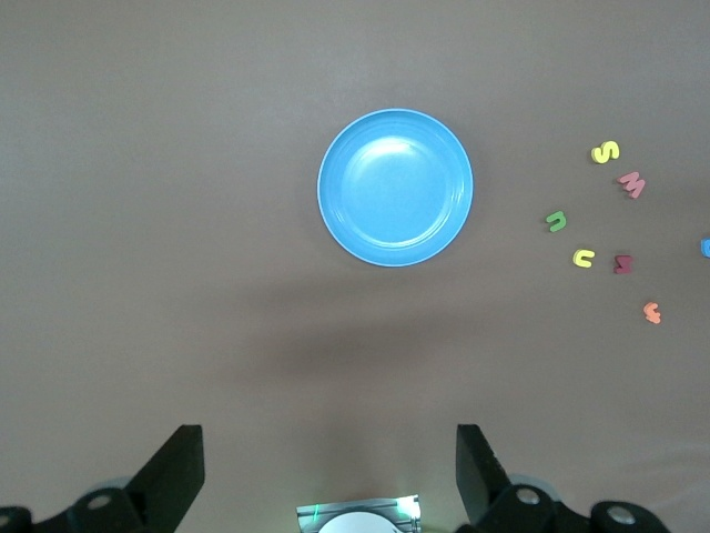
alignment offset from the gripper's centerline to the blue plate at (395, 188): 5.8 cm right, 13.5 cm up
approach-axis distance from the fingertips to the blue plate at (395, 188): 41.1 cm
